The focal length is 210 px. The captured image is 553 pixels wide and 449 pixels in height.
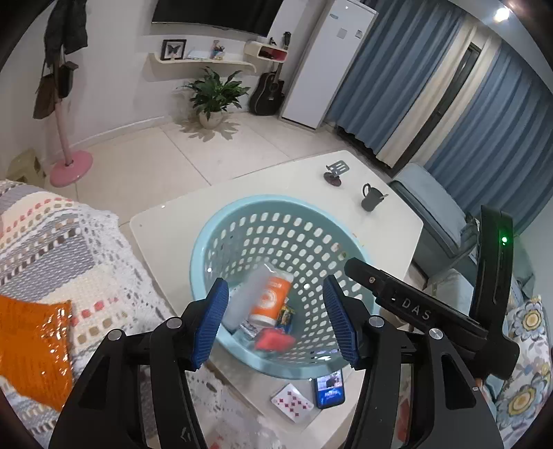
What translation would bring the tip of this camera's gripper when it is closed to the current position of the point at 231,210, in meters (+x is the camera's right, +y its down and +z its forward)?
(-0.063, -0.060, 0.163)

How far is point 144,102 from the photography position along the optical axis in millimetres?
1192

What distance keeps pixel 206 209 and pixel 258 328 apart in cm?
36.7

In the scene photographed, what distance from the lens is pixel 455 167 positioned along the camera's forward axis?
155.8 cm

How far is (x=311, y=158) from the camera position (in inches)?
40.00

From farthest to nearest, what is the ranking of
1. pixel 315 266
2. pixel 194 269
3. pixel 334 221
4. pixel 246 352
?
pixel 315 266
pixel 334 221
pixel 194 269
pixel 246 352

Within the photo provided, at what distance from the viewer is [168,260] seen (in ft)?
1.51

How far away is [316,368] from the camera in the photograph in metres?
0.19

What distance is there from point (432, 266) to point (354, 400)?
51.32 inches

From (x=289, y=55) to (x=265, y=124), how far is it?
88.9cm

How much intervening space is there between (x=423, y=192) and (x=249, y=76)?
6.127 ft

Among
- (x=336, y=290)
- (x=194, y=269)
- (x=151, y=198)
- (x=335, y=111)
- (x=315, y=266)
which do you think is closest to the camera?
(x=336, y=290)

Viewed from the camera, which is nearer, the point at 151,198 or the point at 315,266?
the point at 315,266

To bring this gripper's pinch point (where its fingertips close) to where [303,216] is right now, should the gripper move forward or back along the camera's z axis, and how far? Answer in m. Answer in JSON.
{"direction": "forward", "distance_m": 0.233}

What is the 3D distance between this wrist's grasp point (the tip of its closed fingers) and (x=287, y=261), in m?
0.31

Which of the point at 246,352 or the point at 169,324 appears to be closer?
the point at 169,324

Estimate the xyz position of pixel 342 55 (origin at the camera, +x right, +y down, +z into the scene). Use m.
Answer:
(0.668, -1.764, 1.560)

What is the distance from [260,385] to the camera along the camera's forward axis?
358 mm

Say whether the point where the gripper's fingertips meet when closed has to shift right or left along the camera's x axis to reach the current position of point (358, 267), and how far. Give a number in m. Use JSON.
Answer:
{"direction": "right", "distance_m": 0.070}

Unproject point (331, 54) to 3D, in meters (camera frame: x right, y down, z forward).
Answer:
(0.549, -1.772, 1.567)

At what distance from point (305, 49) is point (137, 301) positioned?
2694 millimetres

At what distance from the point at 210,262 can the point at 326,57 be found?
7.554 feet

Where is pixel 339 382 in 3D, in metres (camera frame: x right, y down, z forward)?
(0.151, 0.373, 0.399)

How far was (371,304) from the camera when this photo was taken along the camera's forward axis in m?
0.28

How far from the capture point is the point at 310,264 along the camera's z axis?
41.6 cm

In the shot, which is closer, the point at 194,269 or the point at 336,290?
the point at 336,290

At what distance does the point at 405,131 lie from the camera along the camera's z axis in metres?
1.81
